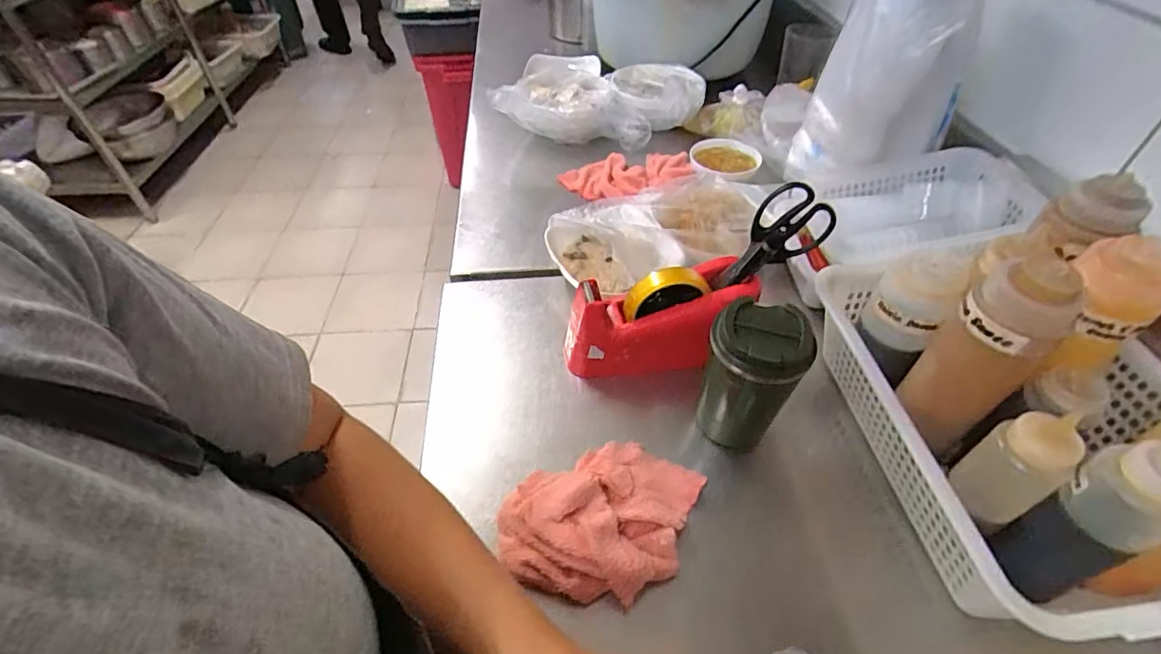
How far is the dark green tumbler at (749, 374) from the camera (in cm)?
49.4
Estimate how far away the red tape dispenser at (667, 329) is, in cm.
56.7
